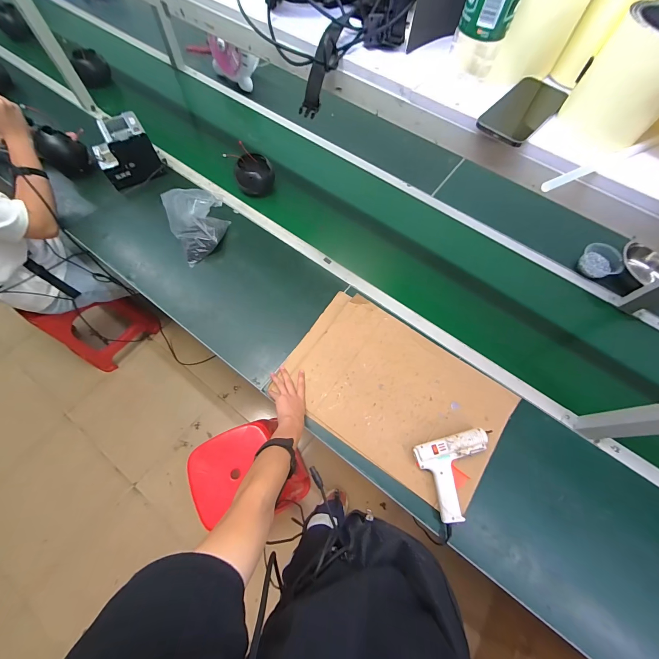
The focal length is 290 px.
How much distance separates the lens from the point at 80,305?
112.2 cm

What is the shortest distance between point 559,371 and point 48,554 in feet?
6.535

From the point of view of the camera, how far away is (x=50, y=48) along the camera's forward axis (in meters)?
0.966

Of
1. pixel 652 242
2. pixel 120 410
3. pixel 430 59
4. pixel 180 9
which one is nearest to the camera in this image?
pixel 652 242

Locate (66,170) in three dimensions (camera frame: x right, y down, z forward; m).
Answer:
(-0.901, -0.547, 1.000)

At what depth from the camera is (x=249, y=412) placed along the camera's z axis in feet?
4.680

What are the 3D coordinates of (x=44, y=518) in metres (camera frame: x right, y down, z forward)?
(-1.198, 0.794, 1.224)

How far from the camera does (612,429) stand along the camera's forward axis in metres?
0.668

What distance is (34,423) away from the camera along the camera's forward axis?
139.9cm

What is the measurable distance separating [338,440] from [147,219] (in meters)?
0.932

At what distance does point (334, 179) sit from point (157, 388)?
1.304 metres

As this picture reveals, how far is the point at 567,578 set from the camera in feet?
2.015

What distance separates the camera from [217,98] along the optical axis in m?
1.321

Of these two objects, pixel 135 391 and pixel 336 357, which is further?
pixel 135 391

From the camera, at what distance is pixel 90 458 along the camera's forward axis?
132.8cm

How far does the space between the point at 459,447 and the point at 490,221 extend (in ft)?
2.743

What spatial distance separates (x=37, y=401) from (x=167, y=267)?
123.2 cm

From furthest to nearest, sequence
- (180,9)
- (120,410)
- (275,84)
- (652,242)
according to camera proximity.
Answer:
(120,410) > (275,84) > (180,9) > (652,242)

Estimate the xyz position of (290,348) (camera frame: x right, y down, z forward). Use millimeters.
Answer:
(-107, 51, 791)

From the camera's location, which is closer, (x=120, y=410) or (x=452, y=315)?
(x=452, y=315)

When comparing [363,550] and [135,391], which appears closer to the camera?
[363,550]

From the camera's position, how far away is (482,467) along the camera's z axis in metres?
0.678

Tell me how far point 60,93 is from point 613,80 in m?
1.828
